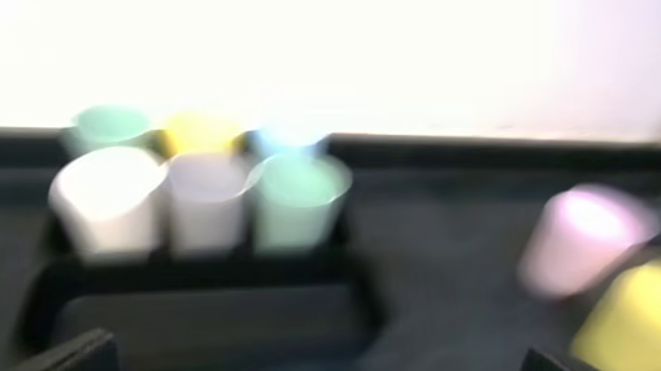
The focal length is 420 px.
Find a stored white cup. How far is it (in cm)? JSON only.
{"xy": [107, 175], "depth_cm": 36.1}
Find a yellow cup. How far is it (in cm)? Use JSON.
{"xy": [199, 131], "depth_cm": 42.4}
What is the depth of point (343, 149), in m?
0.541
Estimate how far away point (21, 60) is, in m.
0.421
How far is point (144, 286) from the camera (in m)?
0.358
